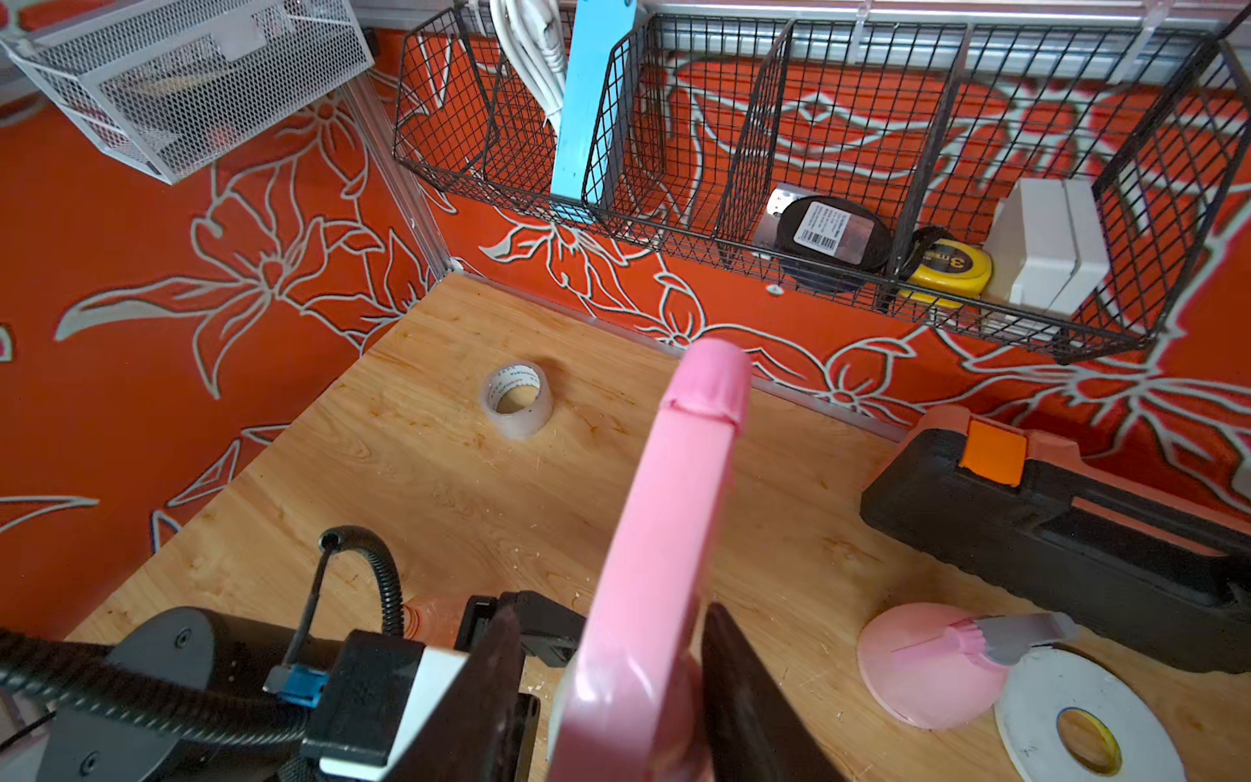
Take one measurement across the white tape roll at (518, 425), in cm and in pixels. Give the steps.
Physical size ≈ 10.4 cm
Edge pixels: (501, 367), (534, 433)
Size in pixels = √((534 - 501)² + (433 - 367)²) = 74 px
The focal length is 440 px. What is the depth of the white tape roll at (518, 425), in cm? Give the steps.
Depth = focal length · physical size / size in pixels = 440 · 10.4 / 74 = 61.8 cm
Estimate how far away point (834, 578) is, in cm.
45.8
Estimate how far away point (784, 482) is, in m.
0.524
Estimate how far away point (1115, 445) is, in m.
0.440
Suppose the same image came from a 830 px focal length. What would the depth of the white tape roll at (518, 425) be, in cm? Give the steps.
Depth = focal length · physical size / size in pixels = 830 · 10.4 / 74 = 116.6 cm
